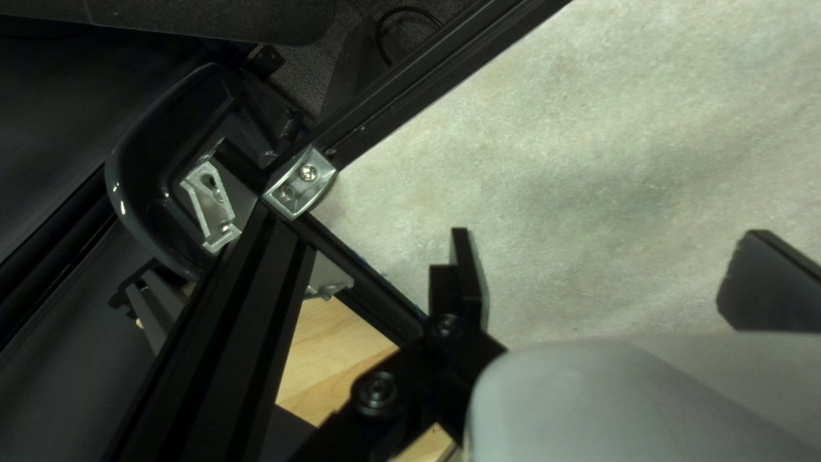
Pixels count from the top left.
Operator: What depth does the camera see the rail corner bracket at (302, 182) at?
Robot: It's 0.227 metres away.
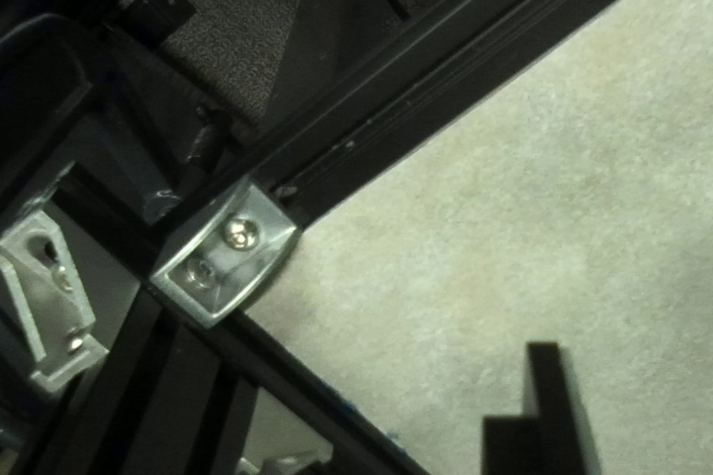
Operator: What depth does the camera see the metal corner bracket at (228, 252) at?
Robot: It's 0.227 metres away.
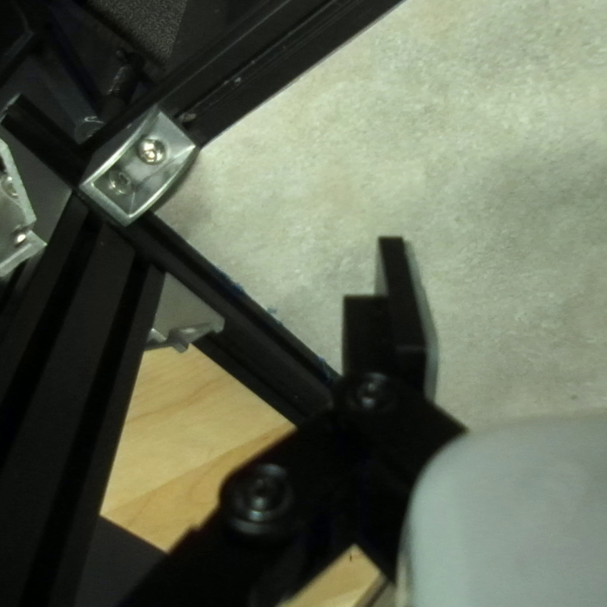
Operator: What depth does the camera see the black frame rail at (342, 1) at?
Robot: It's 0.204 metres away.
